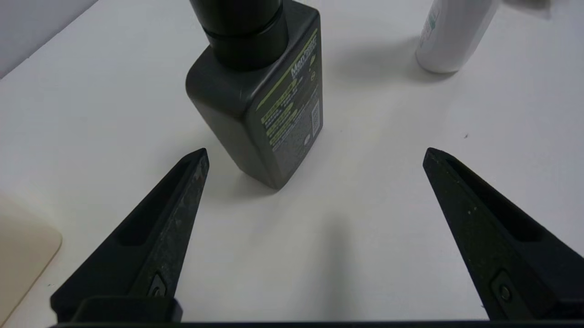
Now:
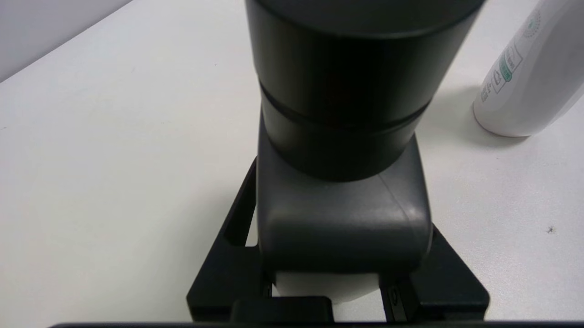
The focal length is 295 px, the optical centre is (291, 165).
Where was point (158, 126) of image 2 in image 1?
[168, 89]
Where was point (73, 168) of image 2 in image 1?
[103, 128]
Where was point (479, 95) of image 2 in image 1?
[419, 43]
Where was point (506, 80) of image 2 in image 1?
[432, 28]
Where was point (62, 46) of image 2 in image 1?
[69, 28]
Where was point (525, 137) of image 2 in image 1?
[454, 72]
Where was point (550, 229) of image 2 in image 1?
[466, 136]
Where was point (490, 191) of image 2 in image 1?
[427, 113]
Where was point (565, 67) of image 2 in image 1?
[465, 15]
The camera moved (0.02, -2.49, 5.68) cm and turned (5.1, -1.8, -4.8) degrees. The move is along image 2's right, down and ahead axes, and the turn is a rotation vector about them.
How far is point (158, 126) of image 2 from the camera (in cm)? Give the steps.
In image 1: (168, 89)
Lens distortion: small
With the camera's turn undone = (168, 89) rotated by (-5.1, 1.8, 4.8) degrees = (187, 108)
Parallax in x = 187 - 158 = 29 px
Pixels from centre = 187 - 291 = -104 px
Depth = (focal length * move right - pixels from centre * move ahead) / parallax = (295 * 0.02 - (-104) * 5.68) / 29 = (5.9 - (-590.72)) / 29 = 596.62 / 29 = 20.6 cm
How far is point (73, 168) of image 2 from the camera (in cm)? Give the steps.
In image 1: (103, 128)
Lens distortion: small
With the camera's turn undone = (103, 128) rotated by (-5.1, 1.8, 4.8) degrees = (120, 140)
Parallax in x = 120 - 73 = 47 px
Pixels from centre = 120 - 291 = -171 px
Depth = (focal length * move right - pixels from centre * move ahead) / parallax = (295 * 0.02 - (-171) * 5.68) / 47 = (5.9 - (-971.28)) / 47 = 977.18 / 47 = 20.8 cm
